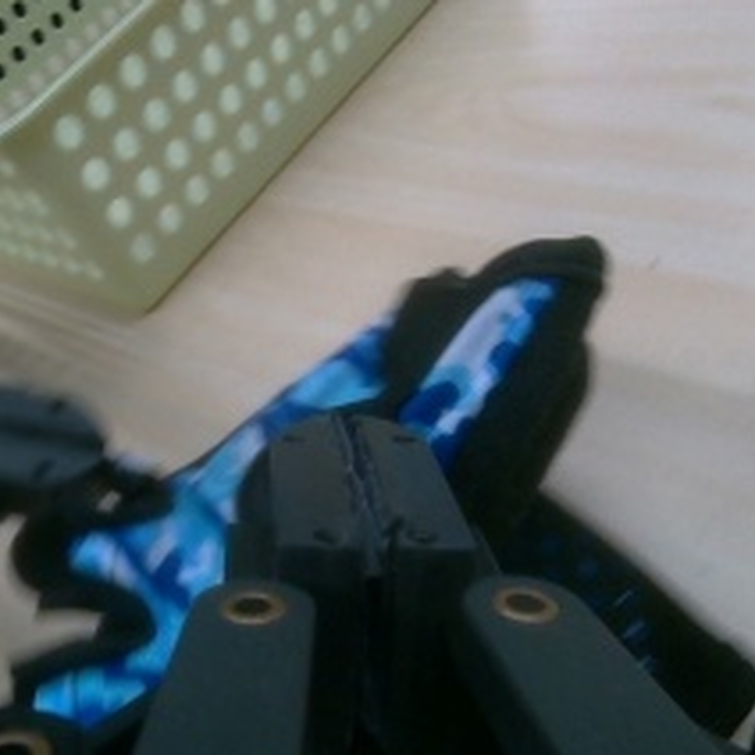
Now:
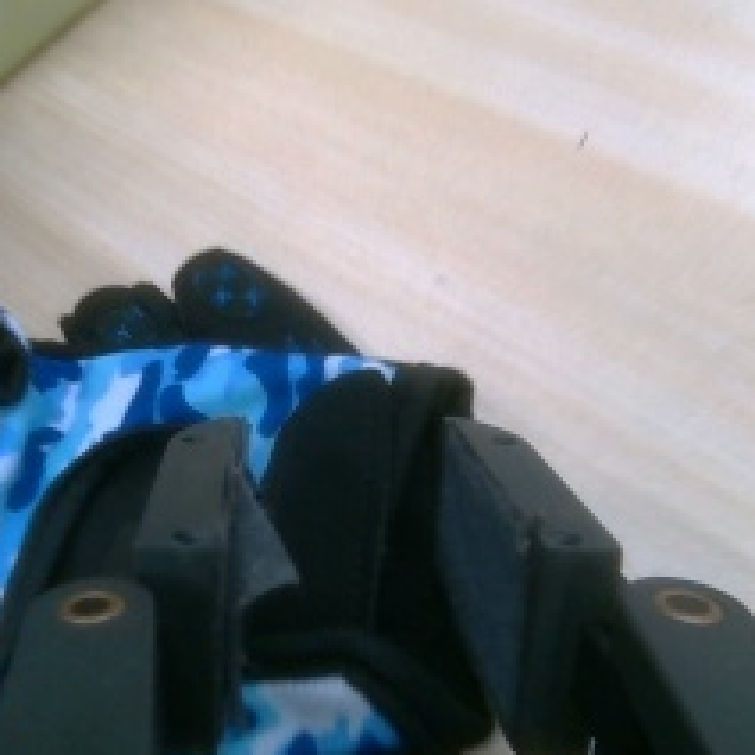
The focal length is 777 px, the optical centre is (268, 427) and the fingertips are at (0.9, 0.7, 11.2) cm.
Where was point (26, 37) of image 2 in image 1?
[178, 265]
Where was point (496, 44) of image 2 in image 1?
[560, 203]
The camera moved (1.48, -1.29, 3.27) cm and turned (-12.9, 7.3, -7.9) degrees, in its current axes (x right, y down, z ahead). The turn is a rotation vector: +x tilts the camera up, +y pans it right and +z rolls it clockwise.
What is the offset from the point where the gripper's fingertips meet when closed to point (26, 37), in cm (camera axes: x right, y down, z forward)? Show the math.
In image 1: (178, 265)
Lens distortion: small
Without the rotation = (178, 265) rotated by (12.9, -7.3, 7.9) degrees = (103, 44)
Parallax in x = 103 - 26 = 77 px
Pixels from centre = 103 - 268 = -165 px
Depth = (focal length · move right - pixels from centre · move ahead) / parallax = (777 · 1.48 - (-165) · 3.27) / 77 = (1149.96 - (-539.55)) / 77 = 1689.51 / 77 = 21.9 cm
Right of the camera = (x - centre x) · depth / focal length = (26 - 268) · 21.9 / 777 = -6.8 cm
Down from the camera = (y - centre y) · depth / focal length = (37 - 427) · 21.9 / 777 = -11.0 cm
Offset = (right, down, depth) - fingertips = (-6.8, -11.0, 21.9) - (0.9, 0.7, 11.2) = (-7.7, -11.7, 10.7) cm
Between the fingers? no
